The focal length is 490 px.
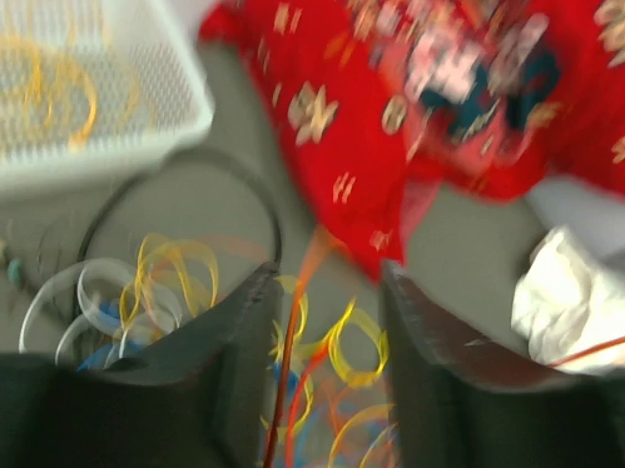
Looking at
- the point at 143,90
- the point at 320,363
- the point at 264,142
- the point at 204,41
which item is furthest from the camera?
the point at 204,41

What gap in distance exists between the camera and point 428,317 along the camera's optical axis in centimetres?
9.8

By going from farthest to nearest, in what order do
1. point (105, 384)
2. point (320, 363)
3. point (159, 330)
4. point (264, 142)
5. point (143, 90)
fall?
point (264, 142)
point (143, 90)
point (320, 363)
point (159, 330)
point (105, 384)

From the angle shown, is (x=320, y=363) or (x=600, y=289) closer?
(x=320, y=363)

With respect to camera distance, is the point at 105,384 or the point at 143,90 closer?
the point at 105,384

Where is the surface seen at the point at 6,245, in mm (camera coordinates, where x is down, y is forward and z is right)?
(11, 468, -290)

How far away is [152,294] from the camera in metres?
0.50

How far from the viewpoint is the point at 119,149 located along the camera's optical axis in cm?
44.1

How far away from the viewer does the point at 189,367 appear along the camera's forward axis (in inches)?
2.84

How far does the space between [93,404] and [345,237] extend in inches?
20.78

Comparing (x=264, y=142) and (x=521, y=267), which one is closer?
(x=264, y=142)

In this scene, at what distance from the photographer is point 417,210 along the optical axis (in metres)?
0.66

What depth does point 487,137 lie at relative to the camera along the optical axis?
0.66 metres

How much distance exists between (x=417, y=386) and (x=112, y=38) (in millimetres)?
642

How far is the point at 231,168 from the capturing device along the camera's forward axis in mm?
602

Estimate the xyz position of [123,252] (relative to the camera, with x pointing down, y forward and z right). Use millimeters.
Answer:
(18, 506, -194)

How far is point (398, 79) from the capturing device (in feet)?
1.86

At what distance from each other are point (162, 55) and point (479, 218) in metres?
0.48

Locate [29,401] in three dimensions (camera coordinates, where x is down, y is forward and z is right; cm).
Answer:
(1.2, 3.5, -2.0)

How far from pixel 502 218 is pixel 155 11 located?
551mm

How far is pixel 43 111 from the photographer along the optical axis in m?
0.54

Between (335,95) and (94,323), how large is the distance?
0.35m

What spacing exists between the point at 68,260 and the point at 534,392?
0.51 metres
